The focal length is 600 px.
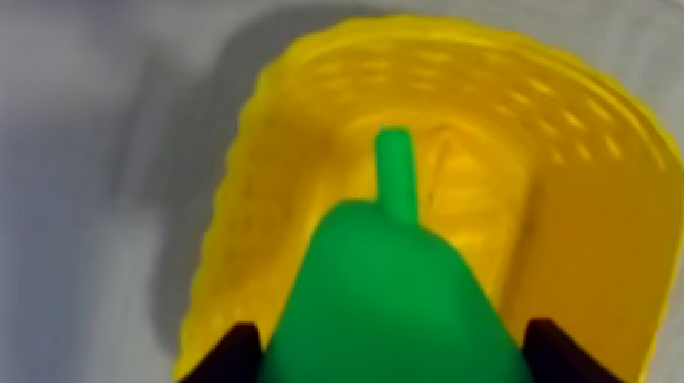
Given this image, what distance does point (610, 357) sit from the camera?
24.8cm

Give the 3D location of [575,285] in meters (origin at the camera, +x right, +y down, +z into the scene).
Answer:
(0.120, 0.048, 0.288)

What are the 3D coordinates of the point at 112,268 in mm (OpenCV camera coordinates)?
(-138, 44, 337)

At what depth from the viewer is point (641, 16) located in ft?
1.106

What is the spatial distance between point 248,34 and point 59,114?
12.8cm

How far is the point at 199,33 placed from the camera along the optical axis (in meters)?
0.339

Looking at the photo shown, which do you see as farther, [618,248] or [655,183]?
[618,248]

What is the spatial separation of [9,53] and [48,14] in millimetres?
36

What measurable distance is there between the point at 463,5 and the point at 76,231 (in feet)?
0.885

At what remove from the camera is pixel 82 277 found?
0.337 meters

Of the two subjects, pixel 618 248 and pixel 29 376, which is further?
pixel 29 376

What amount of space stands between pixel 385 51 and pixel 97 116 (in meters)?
0.192

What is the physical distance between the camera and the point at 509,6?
33.9cm

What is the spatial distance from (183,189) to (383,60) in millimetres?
147

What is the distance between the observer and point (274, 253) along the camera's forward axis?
0.938 feet

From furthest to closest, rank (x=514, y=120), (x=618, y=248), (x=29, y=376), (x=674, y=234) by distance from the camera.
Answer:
1. (x=29, y=376)
2. (x=514, y=120)
3. (x=618, y=248)
4. (x=674, y=234)

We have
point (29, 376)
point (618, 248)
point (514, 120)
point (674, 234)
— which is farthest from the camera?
point (29, 376)

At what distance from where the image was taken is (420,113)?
0.320 meters

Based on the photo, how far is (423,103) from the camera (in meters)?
0.316

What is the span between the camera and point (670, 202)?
0.752 ft

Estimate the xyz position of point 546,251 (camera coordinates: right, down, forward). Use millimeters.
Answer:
(113, 33, 316)

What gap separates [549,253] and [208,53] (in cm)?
22.6

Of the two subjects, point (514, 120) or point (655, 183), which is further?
point (514, 120)
